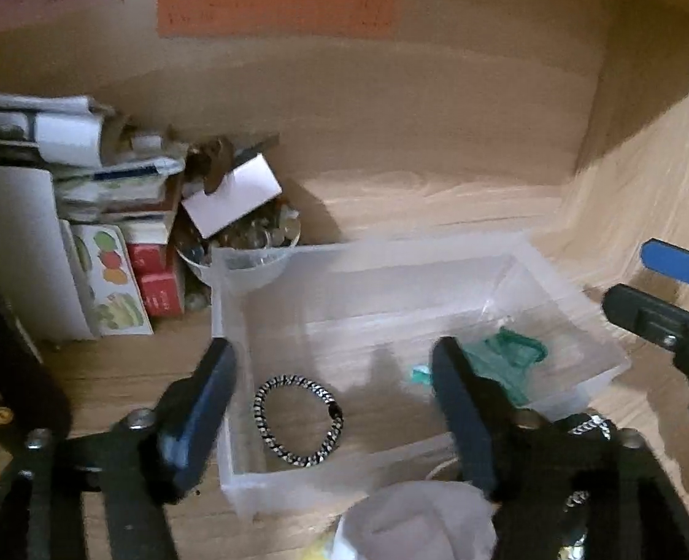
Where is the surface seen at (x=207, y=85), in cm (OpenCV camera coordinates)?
(-11.5, -16.0, 26.9)

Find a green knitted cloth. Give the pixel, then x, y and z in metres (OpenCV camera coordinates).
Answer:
(509, 358), at (0.128, 0.062, 0.269)

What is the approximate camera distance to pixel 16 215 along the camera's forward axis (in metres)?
0.158

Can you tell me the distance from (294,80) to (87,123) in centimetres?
19.1

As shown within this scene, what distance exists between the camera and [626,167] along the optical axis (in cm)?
36.7

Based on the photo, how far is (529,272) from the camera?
29.4cm

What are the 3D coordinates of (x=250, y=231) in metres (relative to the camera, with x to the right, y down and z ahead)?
(-0.074, -0.037, 0.288)

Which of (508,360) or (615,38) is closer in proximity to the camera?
(508,360)

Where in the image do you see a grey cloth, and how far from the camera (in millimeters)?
(421, 546), 117 millimeters

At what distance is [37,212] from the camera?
16.3cm

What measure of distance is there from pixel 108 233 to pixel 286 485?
183 millimetres

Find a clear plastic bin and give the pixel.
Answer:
(519, 303)

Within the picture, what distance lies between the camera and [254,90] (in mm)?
286

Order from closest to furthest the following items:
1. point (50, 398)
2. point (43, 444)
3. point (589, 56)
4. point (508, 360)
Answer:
point (43, 444)
point (50, 398)
point (508, 360)
point (589, 56)

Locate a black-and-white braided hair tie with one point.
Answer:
[298, 419]

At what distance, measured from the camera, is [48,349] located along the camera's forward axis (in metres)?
0.236

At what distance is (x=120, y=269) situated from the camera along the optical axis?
227 millimetres

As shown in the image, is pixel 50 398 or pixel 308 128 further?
pixel 308 128

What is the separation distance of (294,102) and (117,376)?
0.269m

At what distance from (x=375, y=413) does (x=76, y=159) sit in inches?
9.67

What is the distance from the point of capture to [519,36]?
311 millimetres
